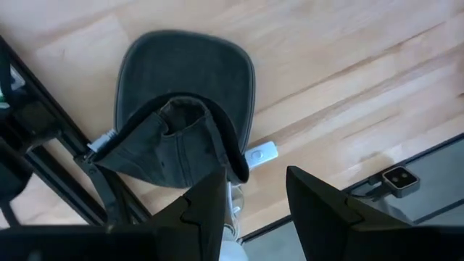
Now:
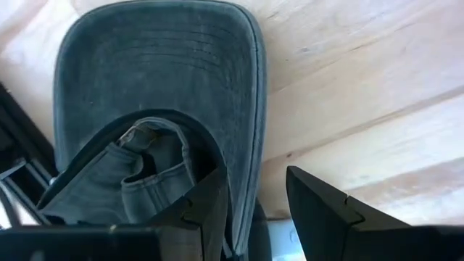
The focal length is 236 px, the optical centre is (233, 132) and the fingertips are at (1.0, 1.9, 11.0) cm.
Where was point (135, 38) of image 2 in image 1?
[169, 52]
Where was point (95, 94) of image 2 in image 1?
[141, 83]
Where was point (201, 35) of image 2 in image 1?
[213, 53]
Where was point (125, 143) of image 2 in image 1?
[161, 112]
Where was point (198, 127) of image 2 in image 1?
[205, 100]
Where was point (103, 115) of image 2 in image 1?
[144, 96]
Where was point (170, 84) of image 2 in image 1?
[189, 77]
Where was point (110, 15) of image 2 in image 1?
[156, 38]
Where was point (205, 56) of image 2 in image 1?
[214, 64]
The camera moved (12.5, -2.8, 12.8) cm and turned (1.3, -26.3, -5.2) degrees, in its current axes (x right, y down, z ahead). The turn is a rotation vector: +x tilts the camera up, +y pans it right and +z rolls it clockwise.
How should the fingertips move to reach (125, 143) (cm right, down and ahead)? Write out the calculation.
Same point in image 1: (161, 112)
Lens distortion: small
Without the rotation = (161, 112) rotated by (-1.3, 26.3, 5.2) degrees = (273, 117)
Parallax in x = 273 - 125 = 148 px
Pixels from centre = 273 - 233 = 40 px
Depth = (focal length · move right - pixels from centre · move ahead) / parallax = (236 · 12.5 - 40 · 12.8) / 148 = (2950 - 512) / 148 = 2438 / 148 = 16.5 cm
Right of the camera ≈ -7.7 cm
Down from the camera ≈ 0.7 cm
Offset = (right, down, depth) - fingertips = (-7.7, 0.7, 16.5) - (1.0, 1.9, 11.0) = (-8.7, -1.2, 5.5) cm
Between the fingers? no
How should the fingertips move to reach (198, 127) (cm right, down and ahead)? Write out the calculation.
Same point in image 1: (205, 100)
Lens distortion: small
Without the rotation = (205, 100) rotated by (-1.3, 26.3, 5.2) degrees = (320, 107)
Parallax in x = 320 - 198 = 122 px
Pixels from centre = 320 - 233 = 87 px
Depth = (focal length · move right - pixels from centre · move ahead) / parallax = (236 · 12.5 - 87 · 12.8) / 122 = (2950 - 1113.6) / 122 = 1836.4 / 122 = 15.1 cm
Right of the camera = (x - centre x) · depth / focal length = (198 - 233) · 15.1 / 236 = -2.2 cm
Down from the camera = (y - centre y) · depth / focal length = (127 - 132) · 15.1 / 236 = -0.3 cm
Offset = (right, down, depth) - fingertips = (-2.2, -0.3, 15.1) - (1.0, 1.9, 11.0) = (-3.2, -2.2, 4.1) cm
Between the fingers? no
